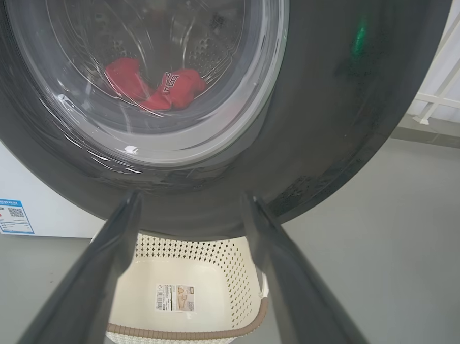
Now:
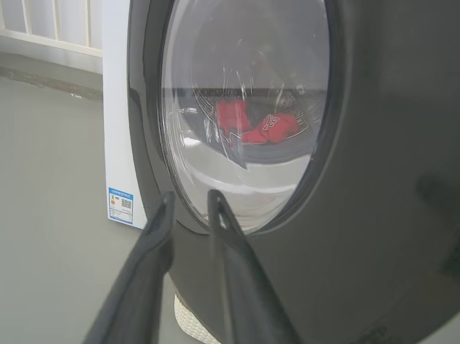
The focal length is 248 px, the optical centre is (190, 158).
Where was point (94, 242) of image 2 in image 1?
out of view
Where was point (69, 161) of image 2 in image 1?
out of view
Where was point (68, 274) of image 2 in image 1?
out of view
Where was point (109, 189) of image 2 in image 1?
out of view
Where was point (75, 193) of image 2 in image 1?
out of view
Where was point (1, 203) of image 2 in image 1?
out of view
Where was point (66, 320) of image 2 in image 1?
out of view
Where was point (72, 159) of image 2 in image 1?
out of view
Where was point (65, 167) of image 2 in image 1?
out of view
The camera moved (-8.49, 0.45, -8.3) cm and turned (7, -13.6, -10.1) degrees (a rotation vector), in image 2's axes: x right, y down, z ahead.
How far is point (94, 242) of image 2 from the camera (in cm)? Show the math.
Match in image 1: out of view, so can't triangulate
Depth by eye ≈ 64.9 cm
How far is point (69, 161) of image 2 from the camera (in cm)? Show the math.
Match in image 1: out of view, so can't triangulate
Depth by eye ≈ 91.4 cm
